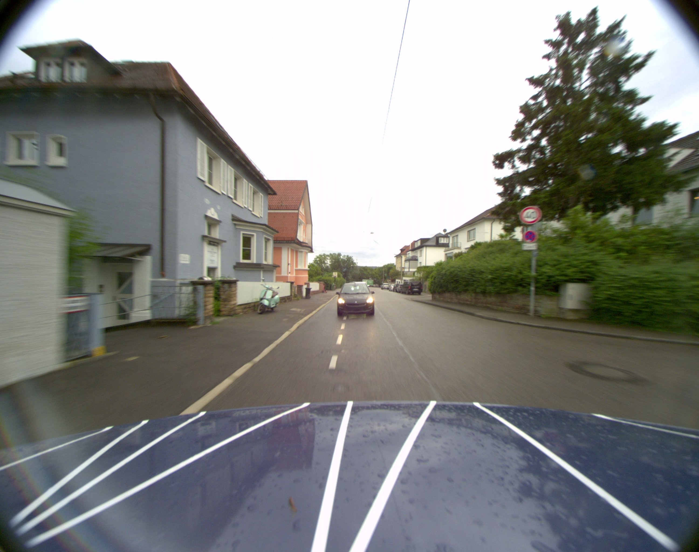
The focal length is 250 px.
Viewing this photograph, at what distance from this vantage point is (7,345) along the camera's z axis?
3.01m

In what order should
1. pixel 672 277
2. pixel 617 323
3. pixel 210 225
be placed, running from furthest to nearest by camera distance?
pixel 210 225, pixel 617 323, pixel 672 277

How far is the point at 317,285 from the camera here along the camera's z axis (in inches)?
1152

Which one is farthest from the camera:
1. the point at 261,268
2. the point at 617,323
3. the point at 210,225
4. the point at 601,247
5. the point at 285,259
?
the point at 285,259

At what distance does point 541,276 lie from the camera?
8.12 metres

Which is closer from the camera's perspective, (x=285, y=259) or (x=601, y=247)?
(x=601, y=247)

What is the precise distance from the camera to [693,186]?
11.8 metres

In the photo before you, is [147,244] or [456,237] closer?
[147,244]

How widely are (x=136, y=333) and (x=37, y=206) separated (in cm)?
472

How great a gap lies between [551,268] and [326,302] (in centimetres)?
1356

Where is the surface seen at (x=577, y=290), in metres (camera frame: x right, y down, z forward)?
(7.18, 0.39, 7.76)

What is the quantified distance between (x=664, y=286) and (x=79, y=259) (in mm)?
12292

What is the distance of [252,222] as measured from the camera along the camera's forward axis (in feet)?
48.9

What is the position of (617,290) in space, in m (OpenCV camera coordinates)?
(7.18, 0.32, 6.60)

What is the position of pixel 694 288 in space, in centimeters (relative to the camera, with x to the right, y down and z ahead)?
(788, 23, 564)

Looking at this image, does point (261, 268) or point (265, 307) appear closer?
point (265, 307)

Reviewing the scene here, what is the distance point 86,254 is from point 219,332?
375 centimetres

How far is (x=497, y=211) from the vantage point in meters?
13.2

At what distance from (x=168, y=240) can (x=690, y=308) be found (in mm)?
14532

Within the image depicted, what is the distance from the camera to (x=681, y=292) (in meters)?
5.69

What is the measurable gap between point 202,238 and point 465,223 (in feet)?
145

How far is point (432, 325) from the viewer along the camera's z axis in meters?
8.66

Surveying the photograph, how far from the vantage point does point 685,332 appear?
19.0 ft
